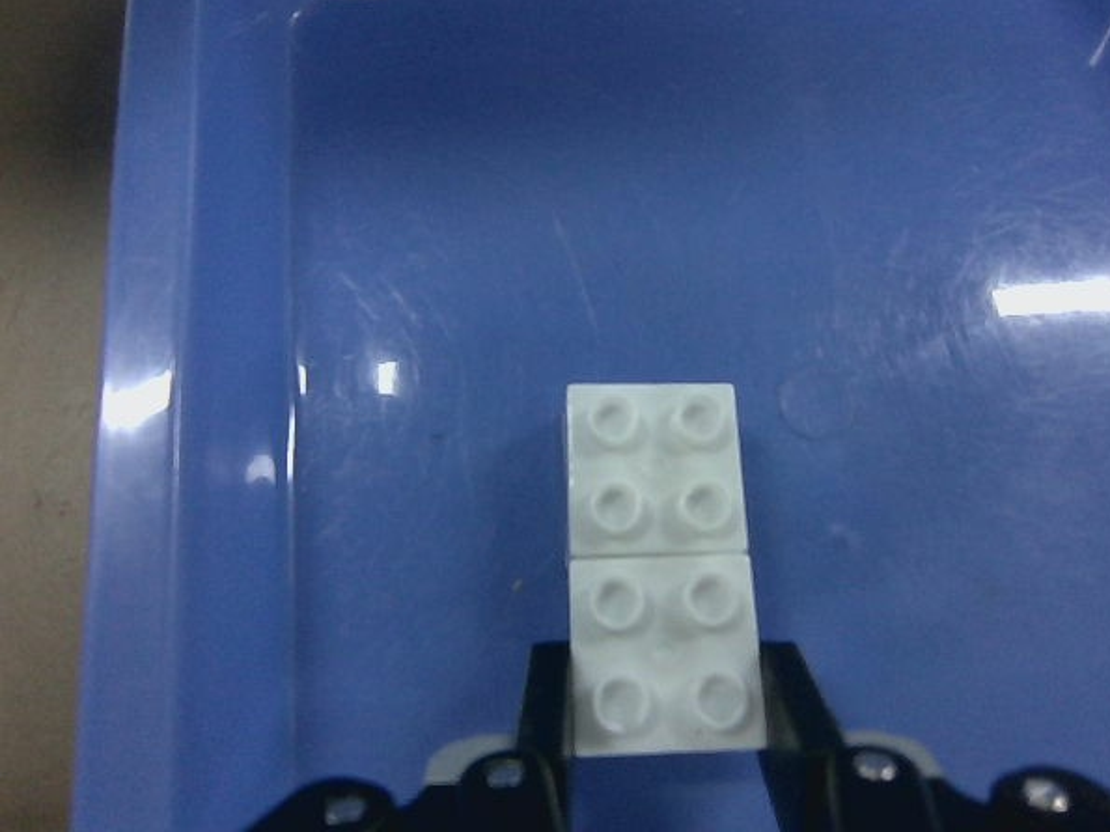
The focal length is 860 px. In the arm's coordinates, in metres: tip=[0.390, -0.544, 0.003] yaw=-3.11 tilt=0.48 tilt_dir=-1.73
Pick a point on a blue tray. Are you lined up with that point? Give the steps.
Blue tray: at (437, 183)
Going straight down, the gripper lands at: (666, 702)
Error right in the image ≈ -0.048 m
Error up in the image ≈ 0.111 m
Image right, in the arm's axes = (cos(yaw), sin(yaw)) = (cos(-3.11), sin(-3.11)) = (-1.000, -0.032)
Image up, in the arm's axes = (-sin(yaw), cos(yaw)) = (0.032, -1.000)
Move = error right × image right + error up × image up = -0.048 × (-1.000, -0.032) + 0.111 × (0.032, -1.000) = (0.052, -0.109) m
Target = tip + move = (0.390, -0.544) + (0.052, -0.109) = (0.442, -0.653) m
Distance to move = √(0.052² + (-0.109)²) = 0.121 m
Lined up (within 0.02 m)? 0.121 ≥ 0.02, so no
